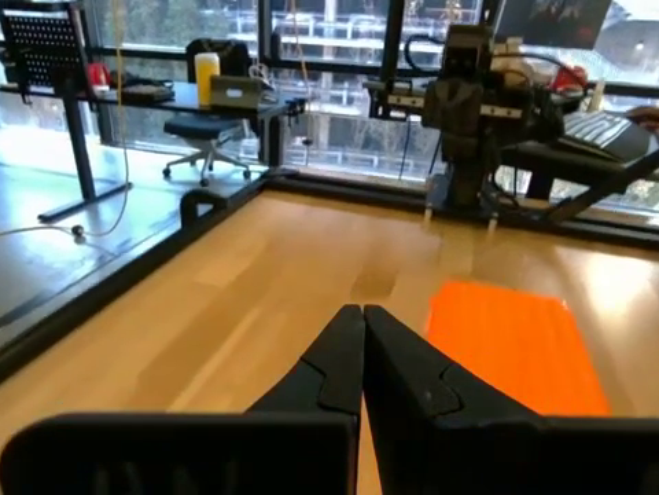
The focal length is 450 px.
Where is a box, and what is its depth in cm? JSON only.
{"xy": [514, 344], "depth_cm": 37.0}
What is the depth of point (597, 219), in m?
0.766
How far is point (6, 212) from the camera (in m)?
2.796
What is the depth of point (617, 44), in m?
3.043
